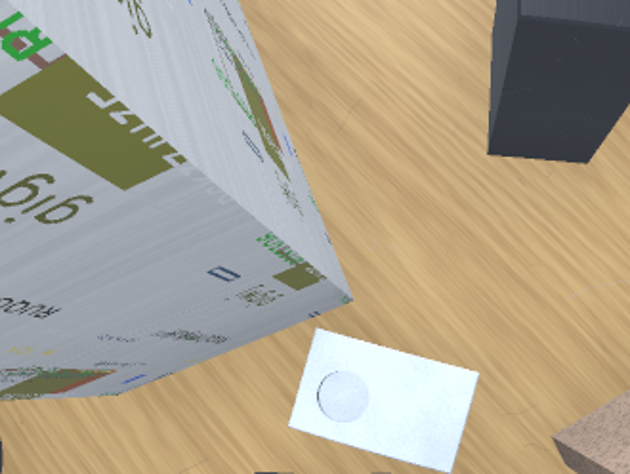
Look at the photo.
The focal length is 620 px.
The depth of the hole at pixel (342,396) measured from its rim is 0.4 cm.
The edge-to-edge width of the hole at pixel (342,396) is 1.9 cm.
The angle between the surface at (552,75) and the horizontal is 90°.
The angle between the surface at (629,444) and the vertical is 0°.
